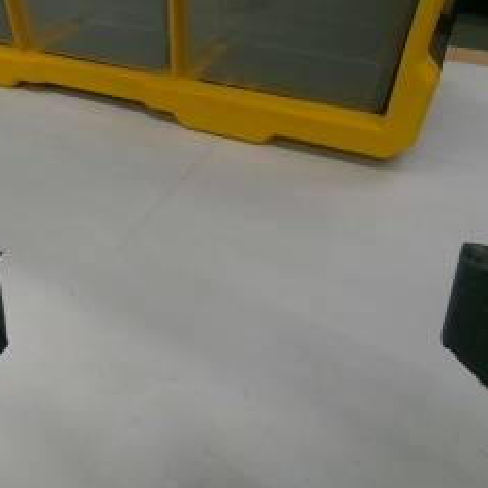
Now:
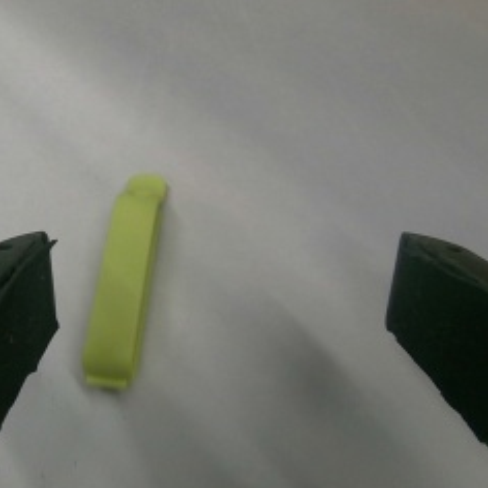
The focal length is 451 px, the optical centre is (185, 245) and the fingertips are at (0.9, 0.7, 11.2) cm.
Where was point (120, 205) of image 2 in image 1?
out of view
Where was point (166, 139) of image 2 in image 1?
out of view
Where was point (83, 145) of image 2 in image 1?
out of view
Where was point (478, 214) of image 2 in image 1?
[109, 252]
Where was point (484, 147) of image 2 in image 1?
[118, 212]
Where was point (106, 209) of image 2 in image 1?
out of view
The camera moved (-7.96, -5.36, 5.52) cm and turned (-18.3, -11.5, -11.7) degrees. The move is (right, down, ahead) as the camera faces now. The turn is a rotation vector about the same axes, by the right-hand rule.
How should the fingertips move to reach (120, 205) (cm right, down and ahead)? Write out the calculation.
Match in image 1: out of view, so can't triangulate
Estimated depth ≈ 13.3 cm
Right of the camera = (x − centre x) × depth / focal length = (120 − 185) × 13.3 / 451 = -1.9 cm
Down from the camera = (y − centre y) × depth / focal length = (205 − 245) × 13.3 / 451 = -1.2 cm
Offset = (right, down, depth) − fingertips = (-1.9, -1.2, 13.3) − (0.9, 0.7, 11.2) = (-2.8, -1.9, 2.1) cm
Between the fingers? no
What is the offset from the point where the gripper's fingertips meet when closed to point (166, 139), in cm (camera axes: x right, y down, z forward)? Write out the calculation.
Match in image 1: out of view, so can't triangulate
Estimated depth ≈ 16.1 cm
Right of the camera = (x − centre x) × depth / focal length = (166 − 185) × 16.1 / 451 = -0.7 cm
Down from the camera = (y − centre y) × depth / focal length = (139 − 245) × 16.1 / 451 = -3.8 cm
Offset = (right, down, depth) − fingertips = (-0.7, -3.8, 16.1) − (0.9, 0.7, 11.2) = (-1.6, -4.5, 4.9) cm
Between the fingers? no
